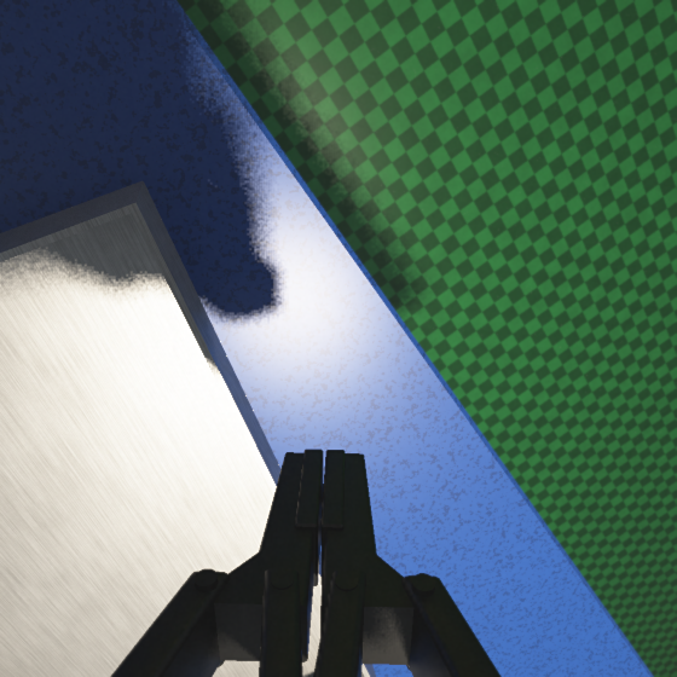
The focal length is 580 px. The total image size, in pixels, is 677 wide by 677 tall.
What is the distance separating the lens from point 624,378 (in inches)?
54.43

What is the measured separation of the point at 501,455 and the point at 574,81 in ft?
2.713

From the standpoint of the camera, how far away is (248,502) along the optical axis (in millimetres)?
245

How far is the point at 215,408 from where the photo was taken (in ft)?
0.726

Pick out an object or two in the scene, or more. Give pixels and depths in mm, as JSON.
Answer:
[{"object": "tray", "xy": [116, 441], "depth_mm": 217}]

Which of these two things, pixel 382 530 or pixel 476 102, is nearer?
pixel 382 530

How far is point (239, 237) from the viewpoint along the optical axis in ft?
0.651

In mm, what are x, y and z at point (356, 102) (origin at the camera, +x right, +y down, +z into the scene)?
(29, -396, 966)

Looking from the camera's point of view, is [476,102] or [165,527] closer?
[165,527]

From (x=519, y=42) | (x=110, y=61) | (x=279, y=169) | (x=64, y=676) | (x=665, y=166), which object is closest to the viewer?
(x=110, y=61)

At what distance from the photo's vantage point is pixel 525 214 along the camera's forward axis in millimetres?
1131

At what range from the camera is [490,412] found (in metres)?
1.329

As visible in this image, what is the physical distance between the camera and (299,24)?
2.943 feet

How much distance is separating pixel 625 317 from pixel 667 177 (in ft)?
1.017

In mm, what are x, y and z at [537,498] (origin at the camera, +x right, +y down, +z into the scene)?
(515, 415, 1492)

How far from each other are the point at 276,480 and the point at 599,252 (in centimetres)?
117.0

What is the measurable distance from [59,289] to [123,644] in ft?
0.567

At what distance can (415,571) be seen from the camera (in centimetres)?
29.2
